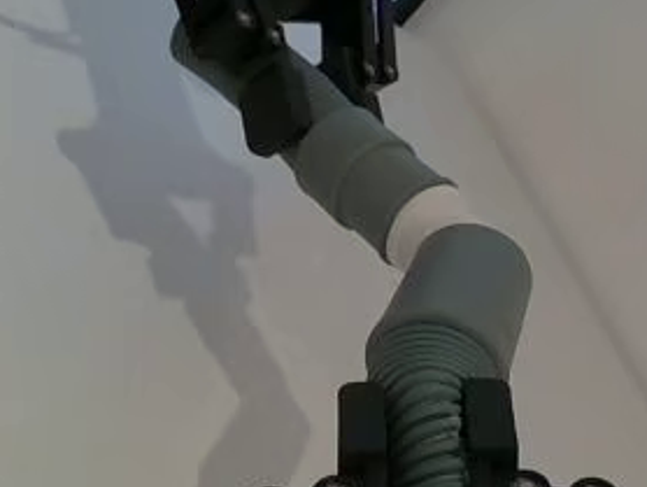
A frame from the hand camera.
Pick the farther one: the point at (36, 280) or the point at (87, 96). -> the point at (87, 96)
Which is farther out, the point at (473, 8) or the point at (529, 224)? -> the point at (473, 8)
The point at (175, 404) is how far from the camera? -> 0.357 meters
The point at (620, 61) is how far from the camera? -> 0.835 meters
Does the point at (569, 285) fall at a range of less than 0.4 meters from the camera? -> no
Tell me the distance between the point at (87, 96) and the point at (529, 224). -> 0.453 meters
